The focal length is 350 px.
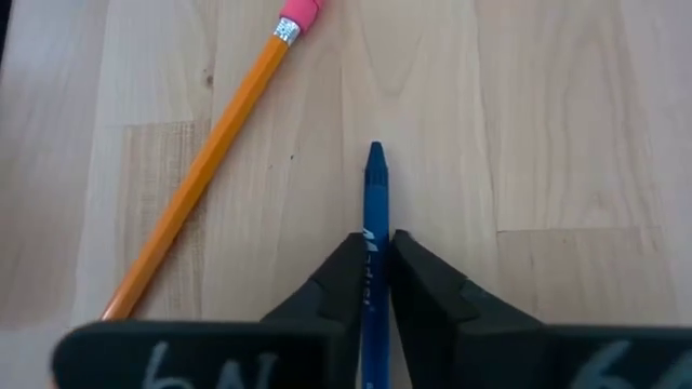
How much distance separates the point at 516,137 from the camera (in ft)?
0.329

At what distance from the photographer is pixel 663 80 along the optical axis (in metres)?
0.099

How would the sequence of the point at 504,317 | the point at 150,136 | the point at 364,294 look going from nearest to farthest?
the point at 504,317 → the point at 364,294 → the point at 150,136

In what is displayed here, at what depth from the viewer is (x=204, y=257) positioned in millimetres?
98

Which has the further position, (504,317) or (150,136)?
(150,136)

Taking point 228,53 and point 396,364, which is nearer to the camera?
point 396,364

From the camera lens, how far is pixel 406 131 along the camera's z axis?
0.339 feet

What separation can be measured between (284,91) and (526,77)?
72 millimetres

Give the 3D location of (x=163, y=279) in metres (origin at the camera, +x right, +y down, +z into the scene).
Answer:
(-0.051, 0.024, 0.099)

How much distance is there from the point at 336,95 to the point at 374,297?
6.0 centimetres

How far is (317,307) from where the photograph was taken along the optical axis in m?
0.063

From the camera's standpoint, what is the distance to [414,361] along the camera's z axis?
0.270 feet

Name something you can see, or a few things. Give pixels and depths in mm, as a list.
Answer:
- blue crayon (376,200): 94 mm
- orange pencil (205,172): 103 mm

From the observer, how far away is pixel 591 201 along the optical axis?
0.096 metres

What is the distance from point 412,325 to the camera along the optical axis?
0.083 metres

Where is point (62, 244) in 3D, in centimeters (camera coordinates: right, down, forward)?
(-8.8, 1.6, 10.8)

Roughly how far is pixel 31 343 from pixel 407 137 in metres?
0.127

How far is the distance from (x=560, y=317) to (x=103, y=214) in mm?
136
